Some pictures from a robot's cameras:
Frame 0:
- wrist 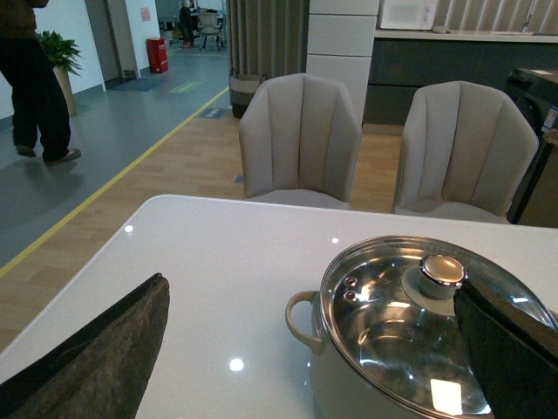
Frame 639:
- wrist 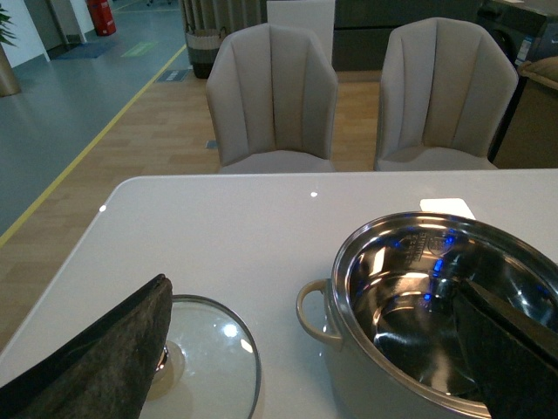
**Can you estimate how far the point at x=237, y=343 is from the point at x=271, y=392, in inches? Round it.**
Around 3 in.

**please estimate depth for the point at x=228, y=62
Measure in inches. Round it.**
It's roughly 49 in from the lens.

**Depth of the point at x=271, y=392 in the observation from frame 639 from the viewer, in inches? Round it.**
About 16 in.

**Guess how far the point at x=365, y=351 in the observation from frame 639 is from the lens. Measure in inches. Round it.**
I'd estimate 12 in.

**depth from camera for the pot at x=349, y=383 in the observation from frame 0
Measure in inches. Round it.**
13 in, roughly.

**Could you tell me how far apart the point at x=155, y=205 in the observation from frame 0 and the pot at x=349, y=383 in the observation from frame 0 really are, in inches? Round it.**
Roughly 26 in in a straight line.

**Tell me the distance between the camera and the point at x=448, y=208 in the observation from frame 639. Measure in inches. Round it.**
Depth: 26 in.

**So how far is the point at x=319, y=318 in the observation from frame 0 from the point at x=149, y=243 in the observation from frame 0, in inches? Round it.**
Close to 18 in.

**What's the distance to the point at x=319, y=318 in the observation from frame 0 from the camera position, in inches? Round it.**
The depth is 15 in.

